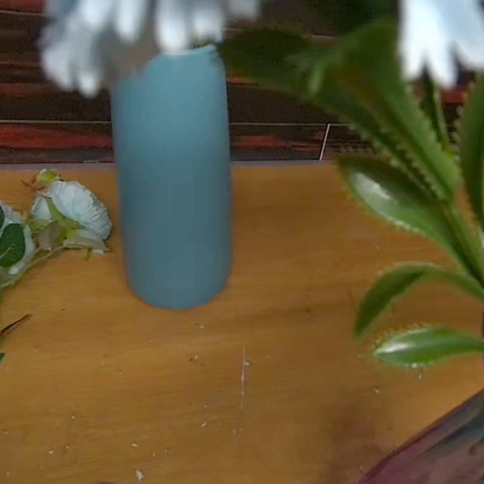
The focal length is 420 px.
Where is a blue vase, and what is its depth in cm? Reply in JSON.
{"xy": [170, 103], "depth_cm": 27.1}
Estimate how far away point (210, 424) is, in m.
0.324
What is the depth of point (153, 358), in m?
0.353
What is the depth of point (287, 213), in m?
0.506
